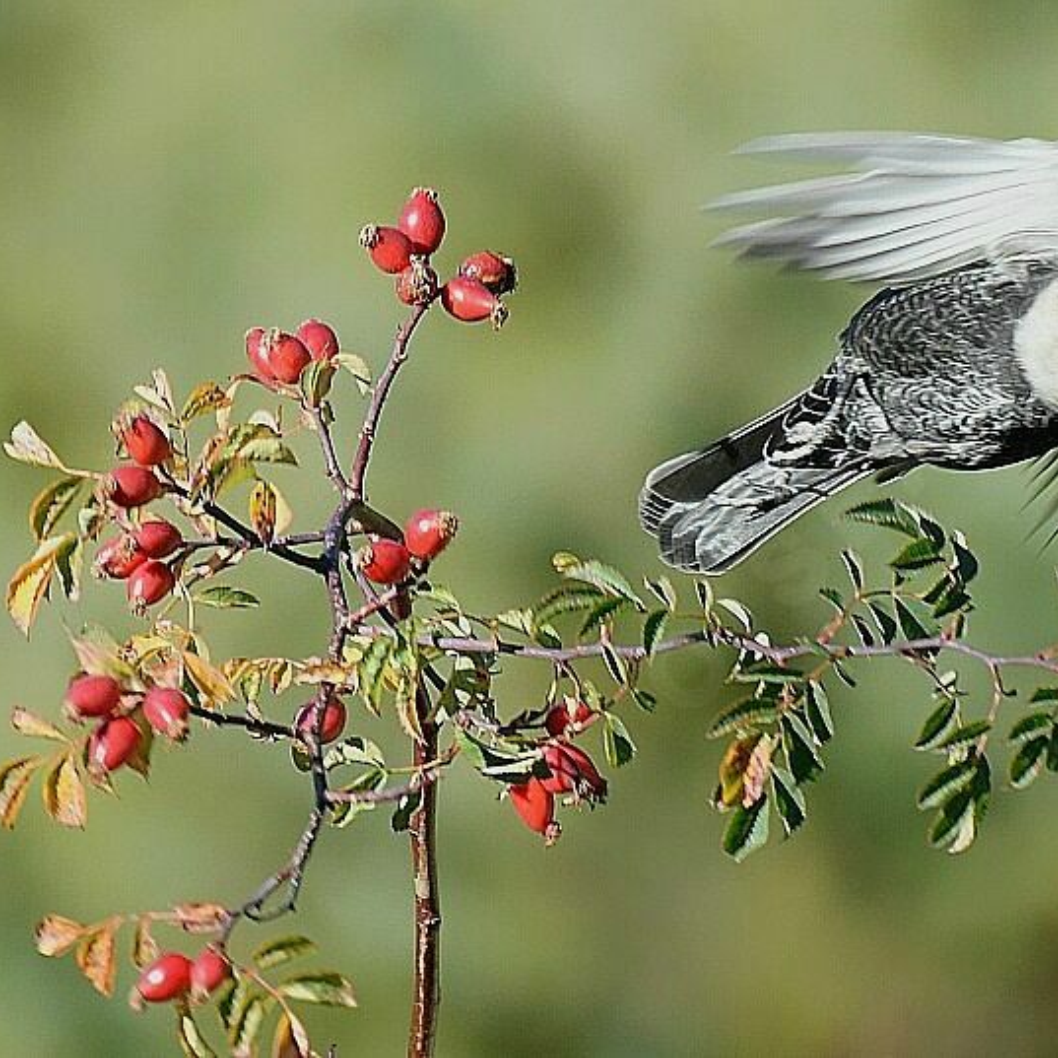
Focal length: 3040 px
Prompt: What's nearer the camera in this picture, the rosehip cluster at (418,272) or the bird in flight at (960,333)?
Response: rosehip cluster

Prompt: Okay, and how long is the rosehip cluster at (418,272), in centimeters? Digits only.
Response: 4.8

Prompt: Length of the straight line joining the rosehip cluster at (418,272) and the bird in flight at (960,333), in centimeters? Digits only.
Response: 25.1

